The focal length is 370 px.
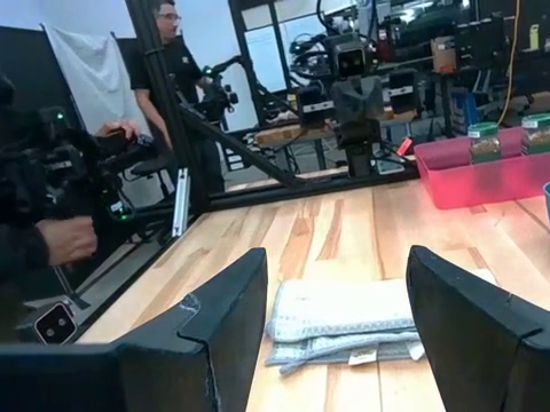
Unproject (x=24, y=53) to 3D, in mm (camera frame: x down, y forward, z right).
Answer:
(-1153, 2966, -1873)

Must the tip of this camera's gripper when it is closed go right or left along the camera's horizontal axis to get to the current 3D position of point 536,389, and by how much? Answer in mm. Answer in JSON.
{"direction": "right", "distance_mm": 19}

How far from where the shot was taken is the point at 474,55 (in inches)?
138.44

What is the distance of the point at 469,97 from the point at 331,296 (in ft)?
13.547

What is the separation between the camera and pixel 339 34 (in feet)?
1.940

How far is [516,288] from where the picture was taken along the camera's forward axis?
35.1 centimetres

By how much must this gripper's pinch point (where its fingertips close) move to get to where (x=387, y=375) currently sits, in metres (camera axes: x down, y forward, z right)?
(0.122, 0.191, 0.072)

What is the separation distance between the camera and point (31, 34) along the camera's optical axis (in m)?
3.084

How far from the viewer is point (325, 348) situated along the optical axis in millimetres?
332

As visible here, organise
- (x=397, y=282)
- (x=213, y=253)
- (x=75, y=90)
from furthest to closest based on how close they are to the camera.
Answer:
(x=75, y=90)
(x=213, y=253)
(x=397, y=282)

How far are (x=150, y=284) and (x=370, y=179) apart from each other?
0.449m

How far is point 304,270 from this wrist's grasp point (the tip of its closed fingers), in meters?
0.396

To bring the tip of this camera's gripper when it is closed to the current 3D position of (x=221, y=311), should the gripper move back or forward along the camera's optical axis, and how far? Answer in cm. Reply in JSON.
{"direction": "back", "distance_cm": 3.8}

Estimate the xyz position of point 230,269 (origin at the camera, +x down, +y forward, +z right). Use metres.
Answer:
(0.015, 0.091, -0.010)

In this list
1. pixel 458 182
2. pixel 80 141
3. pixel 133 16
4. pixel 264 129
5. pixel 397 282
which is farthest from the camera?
pixel 264 129

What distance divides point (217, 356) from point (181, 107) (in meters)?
0.774

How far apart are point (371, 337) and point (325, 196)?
0.460 meters

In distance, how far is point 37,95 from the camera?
9.737ft

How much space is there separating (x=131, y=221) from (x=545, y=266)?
0.863 meters

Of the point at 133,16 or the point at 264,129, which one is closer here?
the point at 133,16

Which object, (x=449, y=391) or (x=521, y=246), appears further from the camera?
(x=521, y=246)

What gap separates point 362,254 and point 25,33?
3.525 m

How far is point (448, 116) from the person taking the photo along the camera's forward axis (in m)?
3.919

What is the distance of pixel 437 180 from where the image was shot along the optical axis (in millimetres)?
543

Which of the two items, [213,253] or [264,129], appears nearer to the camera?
[213,253]

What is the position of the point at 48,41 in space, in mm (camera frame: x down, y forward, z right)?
(-1347, 3205, -1840)

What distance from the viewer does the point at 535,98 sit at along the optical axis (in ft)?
12.838
